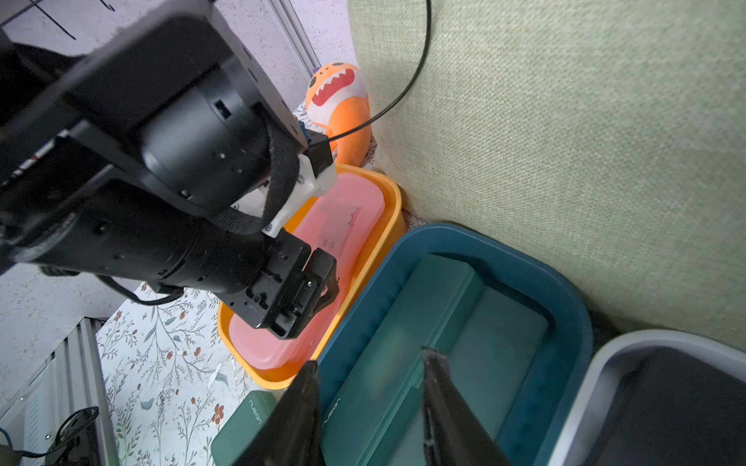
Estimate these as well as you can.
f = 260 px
Q: how much do we shift the wrist sideways to center the fingers on the pink pencil case at (335,227)
Report lengths in mm. No need to be exact. Number only. Count left as positive.
A: 43
Q: Work out how far the green case at (242,428) is from the camera's viewpoint. Report lengths in mm. No need to be exact. Number only.
A: 273
Q: Along the approach direction, how far must the gripper still advance to reach the pink pencil case at (335,227)? Report lengths in mm. No need to be exact. Number only.
A: 218
